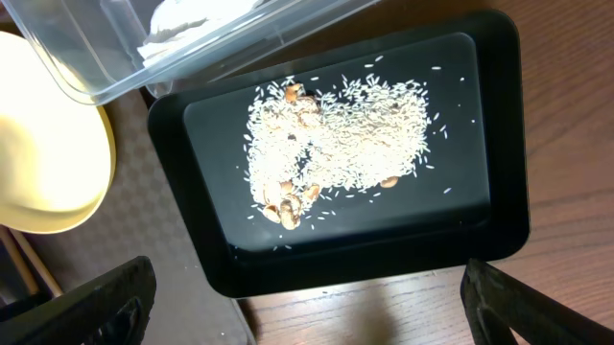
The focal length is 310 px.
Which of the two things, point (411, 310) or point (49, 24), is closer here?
point (49, 24)

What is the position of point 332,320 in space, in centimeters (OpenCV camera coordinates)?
(3.0, 16.0, 33.2)

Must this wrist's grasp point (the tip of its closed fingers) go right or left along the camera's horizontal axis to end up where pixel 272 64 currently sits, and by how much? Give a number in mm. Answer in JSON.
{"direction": "left", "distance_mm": 26}

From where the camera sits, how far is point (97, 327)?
7.0cm

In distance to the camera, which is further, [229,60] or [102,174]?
[102,174]

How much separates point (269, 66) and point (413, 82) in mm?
118

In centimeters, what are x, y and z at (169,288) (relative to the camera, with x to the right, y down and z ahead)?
(-14.7, 12.8, 33.7)

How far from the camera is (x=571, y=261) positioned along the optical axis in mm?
284

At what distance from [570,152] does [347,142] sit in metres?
0.184

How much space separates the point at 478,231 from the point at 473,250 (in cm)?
2.2

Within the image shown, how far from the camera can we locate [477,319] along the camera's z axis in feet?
0.285

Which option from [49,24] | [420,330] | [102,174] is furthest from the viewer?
[420,330]

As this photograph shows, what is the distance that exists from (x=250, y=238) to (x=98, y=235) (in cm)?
16.5

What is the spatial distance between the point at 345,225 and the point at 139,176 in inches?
8.02

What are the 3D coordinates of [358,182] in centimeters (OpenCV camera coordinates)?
(4.8, 1.0, 27.8)

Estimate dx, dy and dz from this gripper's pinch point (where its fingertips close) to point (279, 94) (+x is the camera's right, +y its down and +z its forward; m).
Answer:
(-0.020, -0.099, 0.167)

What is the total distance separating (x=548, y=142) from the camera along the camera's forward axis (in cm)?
25.5

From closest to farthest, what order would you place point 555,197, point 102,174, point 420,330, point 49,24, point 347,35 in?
point 49,24
point 347,35
point 555,197
point 102,174
point 420,330

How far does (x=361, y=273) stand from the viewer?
274mm

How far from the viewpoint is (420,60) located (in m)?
0.243

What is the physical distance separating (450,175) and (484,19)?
12.3cm

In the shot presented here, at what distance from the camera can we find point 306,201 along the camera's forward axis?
0.288m

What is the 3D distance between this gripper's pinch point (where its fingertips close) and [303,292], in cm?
24.8

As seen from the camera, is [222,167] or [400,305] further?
[400,305]

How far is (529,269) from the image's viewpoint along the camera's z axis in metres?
0.291

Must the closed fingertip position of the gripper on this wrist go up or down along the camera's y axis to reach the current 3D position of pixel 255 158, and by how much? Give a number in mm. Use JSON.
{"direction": "up", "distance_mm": 46}

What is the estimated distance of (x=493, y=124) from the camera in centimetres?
24.5
